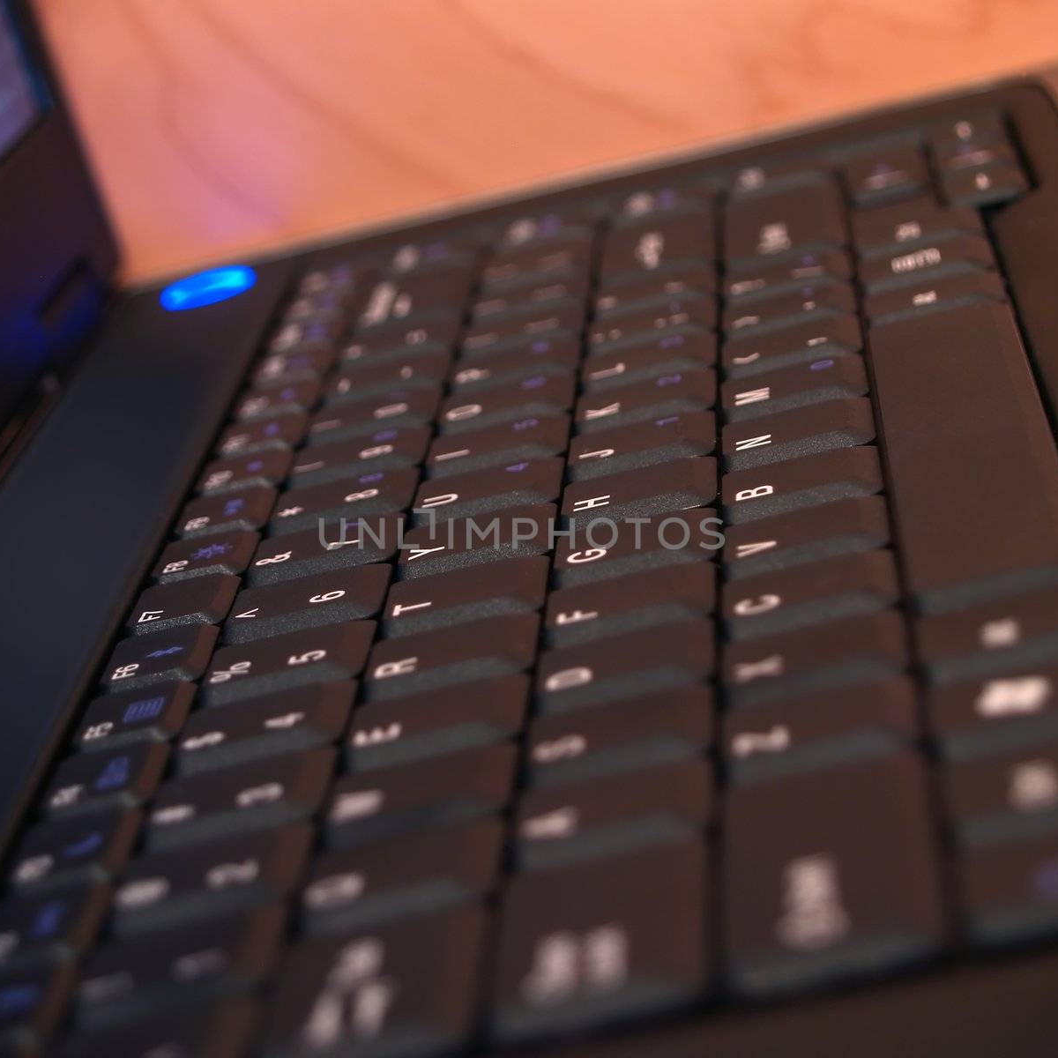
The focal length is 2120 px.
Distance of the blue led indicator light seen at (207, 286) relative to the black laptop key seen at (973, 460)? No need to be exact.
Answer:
7in
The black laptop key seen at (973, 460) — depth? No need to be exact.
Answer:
11in
